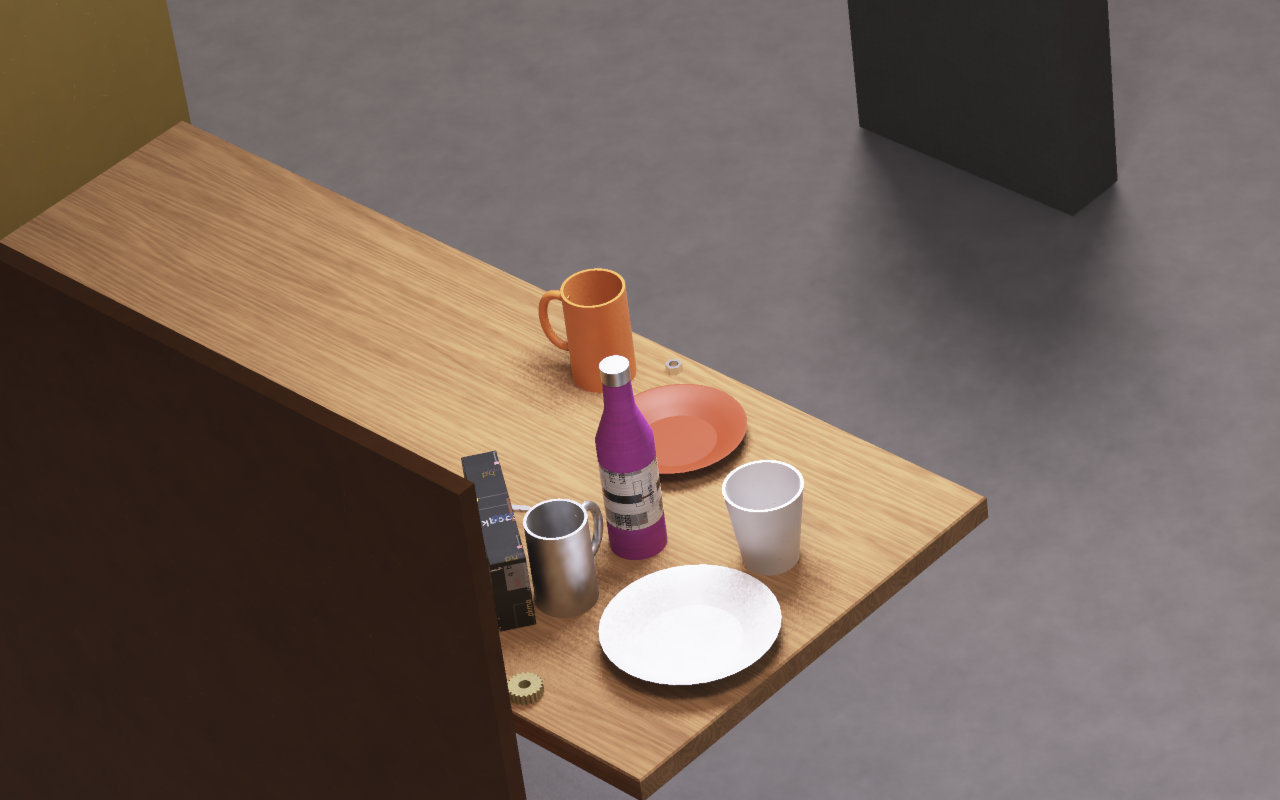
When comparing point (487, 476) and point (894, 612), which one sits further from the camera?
point (894, 612)

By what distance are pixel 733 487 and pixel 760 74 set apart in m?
2.443

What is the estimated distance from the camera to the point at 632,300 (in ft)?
22.124

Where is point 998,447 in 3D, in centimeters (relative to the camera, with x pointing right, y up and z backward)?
(48.6, -6.4, -638.9)

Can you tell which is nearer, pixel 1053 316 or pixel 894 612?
pixel 894 612

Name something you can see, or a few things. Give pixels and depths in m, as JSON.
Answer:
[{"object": "bottle", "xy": [628, 468], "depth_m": 4.771}, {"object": "plate", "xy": [691, 425], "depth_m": 5.005}]

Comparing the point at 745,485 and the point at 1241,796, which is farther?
the point at 1241,796

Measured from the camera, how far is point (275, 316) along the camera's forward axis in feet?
17.218

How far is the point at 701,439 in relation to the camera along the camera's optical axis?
498.5 cm

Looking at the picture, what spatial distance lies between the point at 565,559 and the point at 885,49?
7.506ft

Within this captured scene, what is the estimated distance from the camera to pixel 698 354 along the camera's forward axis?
6.626 metres

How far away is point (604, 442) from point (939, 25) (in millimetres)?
2137

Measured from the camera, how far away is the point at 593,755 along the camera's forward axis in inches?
181.73

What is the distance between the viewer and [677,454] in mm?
4969

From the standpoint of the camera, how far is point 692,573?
4.786 metres

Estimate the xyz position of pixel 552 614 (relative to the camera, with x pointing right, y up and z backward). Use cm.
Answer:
(-8.9, -21.8, -478.5)

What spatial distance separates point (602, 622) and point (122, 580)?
0.483 metres

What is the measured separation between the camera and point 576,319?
5.021m
